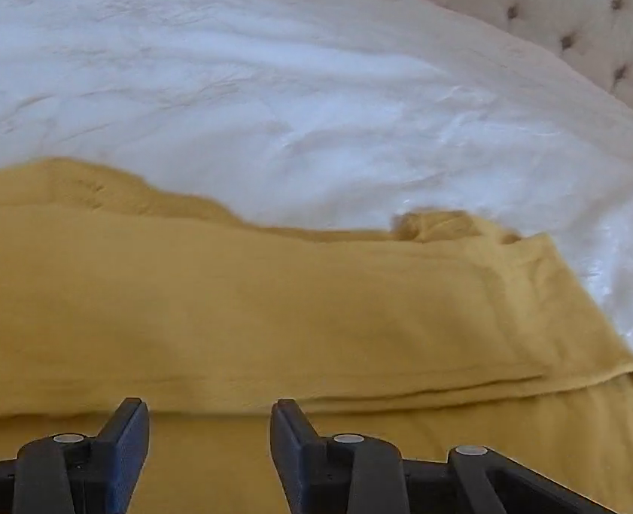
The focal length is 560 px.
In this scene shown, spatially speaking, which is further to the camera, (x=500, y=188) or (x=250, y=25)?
(x=250, y=25)

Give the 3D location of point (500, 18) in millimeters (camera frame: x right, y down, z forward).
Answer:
(475, -584, 1251)

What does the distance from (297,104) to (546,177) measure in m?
0.30

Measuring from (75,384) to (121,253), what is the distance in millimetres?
78

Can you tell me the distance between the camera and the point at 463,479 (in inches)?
3.46

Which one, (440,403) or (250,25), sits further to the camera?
(250,25)

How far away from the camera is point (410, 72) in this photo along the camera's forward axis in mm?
640

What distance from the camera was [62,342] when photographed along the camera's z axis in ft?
0.61

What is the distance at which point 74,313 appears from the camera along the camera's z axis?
200 mm

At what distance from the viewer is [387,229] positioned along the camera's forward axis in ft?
1.18

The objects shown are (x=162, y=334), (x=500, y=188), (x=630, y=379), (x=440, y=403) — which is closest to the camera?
(x=162, y=334)

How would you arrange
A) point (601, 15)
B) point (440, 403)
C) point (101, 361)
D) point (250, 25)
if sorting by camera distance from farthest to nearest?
point (601, 15) → point (250, 25) → point (440, 403) → point (101, 361)

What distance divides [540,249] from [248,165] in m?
0.23

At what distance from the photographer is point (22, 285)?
0.20 metres

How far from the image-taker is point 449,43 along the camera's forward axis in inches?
36.21

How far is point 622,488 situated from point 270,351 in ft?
0.63

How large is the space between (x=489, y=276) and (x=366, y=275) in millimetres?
95

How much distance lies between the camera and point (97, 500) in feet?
0.28

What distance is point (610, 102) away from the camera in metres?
0.98

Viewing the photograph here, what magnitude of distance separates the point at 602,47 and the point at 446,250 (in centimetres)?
117.8

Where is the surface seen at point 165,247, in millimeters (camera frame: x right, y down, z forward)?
(-69, -5, 252)

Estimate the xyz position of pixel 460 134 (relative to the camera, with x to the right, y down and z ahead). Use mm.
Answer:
(152, -126, 559)
